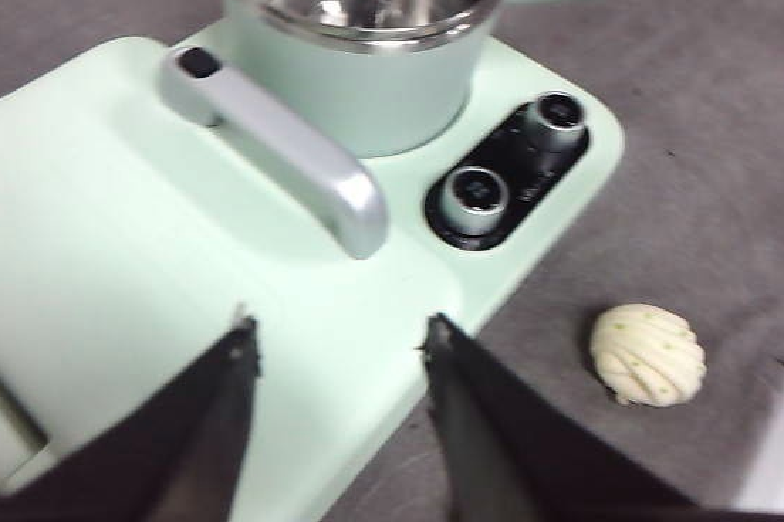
Query: If a robot sorting these two by position mixed up its rule and ordered them left-to-right instead of right-to-left, which comes first, the silver handle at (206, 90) or the smooth cream-white bun?
Result: The silver handle.
Query: To drag the silver handle toward the centre of the photo, which way should it be pulled, left or right?
Result: Right.
Query: After mirroring the image left-to-right, on which side of the gripper, left or right, would the smooth cream-white bun sit?
Result: Left.
